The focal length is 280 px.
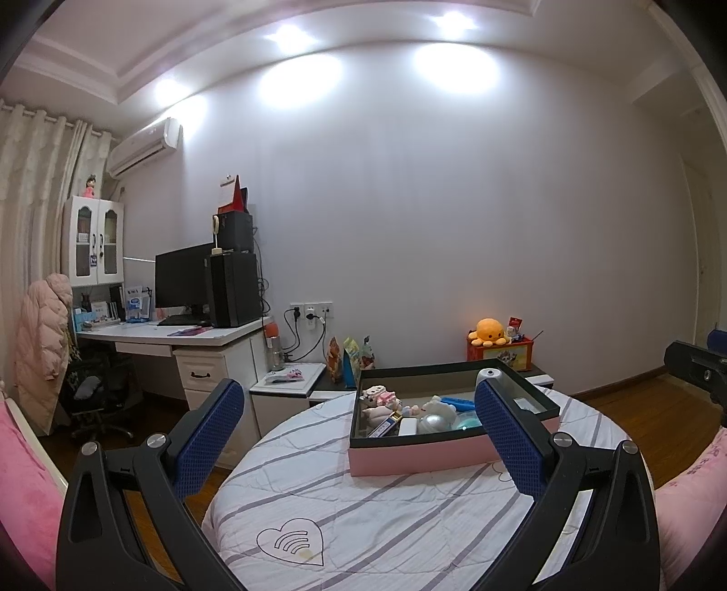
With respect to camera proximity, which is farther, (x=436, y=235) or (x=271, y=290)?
(x=271, y=290)

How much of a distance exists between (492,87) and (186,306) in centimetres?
242.6

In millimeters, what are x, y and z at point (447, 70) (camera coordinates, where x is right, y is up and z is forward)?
(602, 1520, 1321)

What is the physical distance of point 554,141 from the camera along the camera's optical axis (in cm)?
128.3

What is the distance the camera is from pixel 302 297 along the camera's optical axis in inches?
61.66

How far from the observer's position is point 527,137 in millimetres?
1312

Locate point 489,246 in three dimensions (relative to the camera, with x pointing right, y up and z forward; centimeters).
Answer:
(73.6, 29.6, 141.6)

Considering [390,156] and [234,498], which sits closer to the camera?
[234,498]

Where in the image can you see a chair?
(91,396)

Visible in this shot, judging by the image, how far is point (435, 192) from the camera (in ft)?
4.682

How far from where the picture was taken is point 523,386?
0.388m

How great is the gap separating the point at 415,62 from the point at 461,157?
0.800 meters

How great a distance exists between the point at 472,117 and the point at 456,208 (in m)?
0.638

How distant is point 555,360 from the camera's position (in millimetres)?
1411

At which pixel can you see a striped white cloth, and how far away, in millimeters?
(386,514), 224 millimeters

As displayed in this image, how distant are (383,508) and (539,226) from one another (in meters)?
1.674

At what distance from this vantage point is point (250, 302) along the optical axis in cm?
141.7

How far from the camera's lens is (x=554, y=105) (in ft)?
4.069
